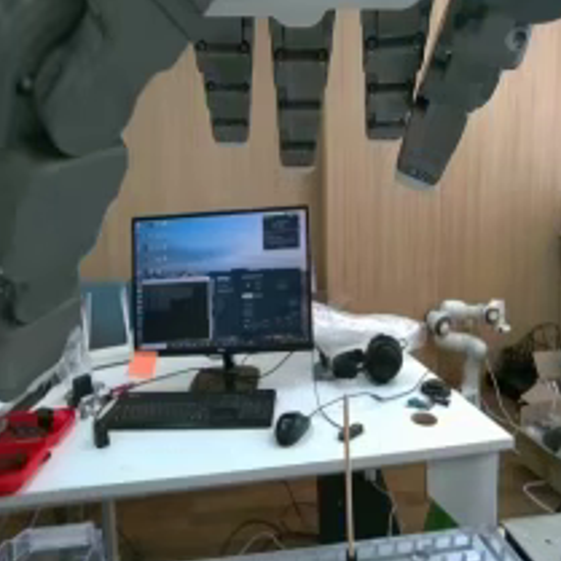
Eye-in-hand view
| distance camera to the monitor @ (224, 283) | 1.10 meters |
| the surface at (473, 135)/the surface at (387, 516) farther from lens | The surface at (473, 135) |
| closer to camera (the surface at (154, 524) vs the surface at (202, 339)) | The surface at (202, 339) |
| viewer distance to the surface at (138, 232) | 1.13 meters |
